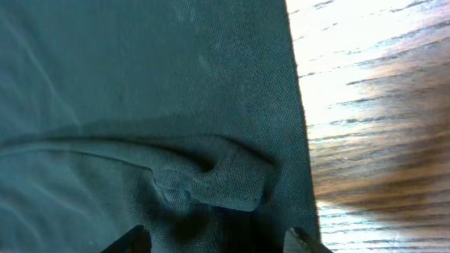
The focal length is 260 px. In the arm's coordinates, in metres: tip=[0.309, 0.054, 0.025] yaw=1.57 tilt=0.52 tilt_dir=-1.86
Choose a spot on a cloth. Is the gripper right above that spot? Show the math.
Cloth: pixel (133, 126)
Going straight down, the gripper lands at: (248, 204)
Error right in the image ≈ -0.079 m
Error up in the image ≈ 0.027 m
Image right, in the arm's axes = (cos(yaw), sin(yaw)) = (cos(1.57), sin(1.57)) = (0.001, 1.000)
Image up, in the arm's axes = (-sin(yaw), cos(yaw)) = (-1.000, 0.001)
Move = error right · image right + error up · image up = -0.079 · (0.001, 1.000) + 0.027 · (-1.000, 0.001) = (-0.027, -0.079) m
New position = tip + move = (0.309, 0.054) + (-0.027, -0.079) = (0.282, -0.025) m
Distance to move = √((-0.027)² + (-0.079)²) = 0.083 m
Lined up (within 0.02 m)? 0.083 ≥ 0.02, so no
